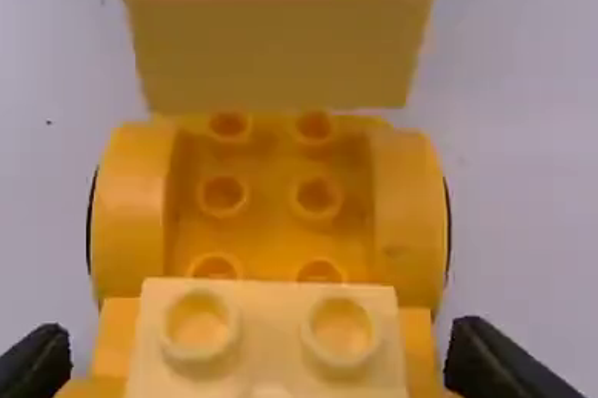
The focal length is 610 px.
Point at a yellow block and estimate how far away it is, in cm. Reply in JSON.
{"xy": [222, 195], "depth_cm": 10.3}
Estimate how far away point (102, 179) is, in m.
0.093
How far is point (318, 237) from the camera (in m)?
0.100
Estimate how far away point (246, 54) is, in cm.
6.9
